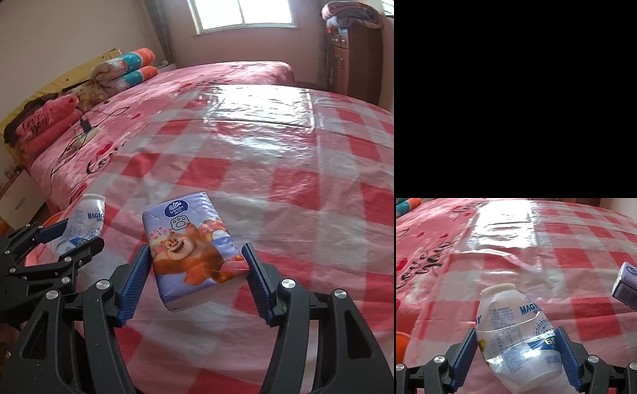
In terms of distance to the camera, which is greater: the surface at (480, 304) or the surface at (412, 291)? Reply in plain English. Answer: Of the surface at (480, 304) and the surface at (412, 291), the one farther from the camera is the surface at (412, 291).
Say whether the surface at (506, 303) is located less than 30 cm from the camera that shot this. Reply YES or NO. Answer: YES
Can you tell how far the surface at (428, 315) is from the camera? [cm] Reply in plain English. Answer: The surface at (428, 315) is at a depth of 16.1 cm.
